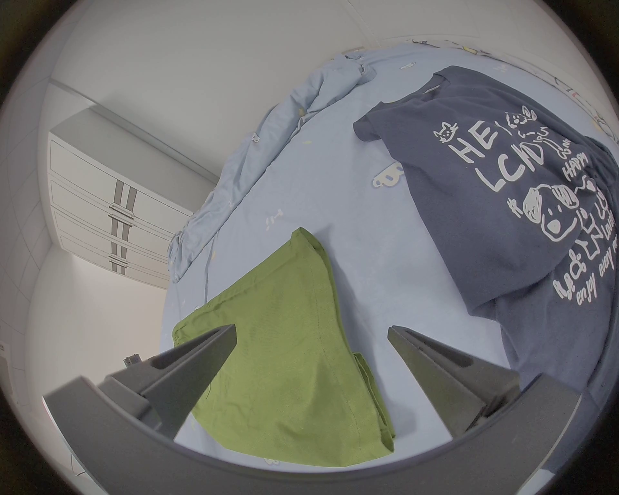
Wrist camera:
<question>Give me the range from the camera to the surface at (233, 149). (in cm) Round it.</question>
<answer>126 centimetres</answer>
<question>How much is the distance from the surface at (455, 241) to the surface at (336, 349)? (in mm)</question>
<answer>141 millimetres</answer>
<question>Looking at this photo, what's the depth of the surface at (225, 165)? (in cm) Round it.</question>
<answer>68 centimetres</answer>
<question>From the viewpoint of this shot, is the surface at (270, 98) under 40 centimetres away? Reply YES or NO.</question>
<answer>NO</answer>
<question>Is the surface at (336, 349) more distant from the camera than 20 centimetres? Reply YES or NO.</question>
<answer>NO</answer>
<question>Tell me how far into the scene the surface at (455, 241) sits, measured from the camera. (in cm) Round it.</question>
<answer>12 centimetres</answer>
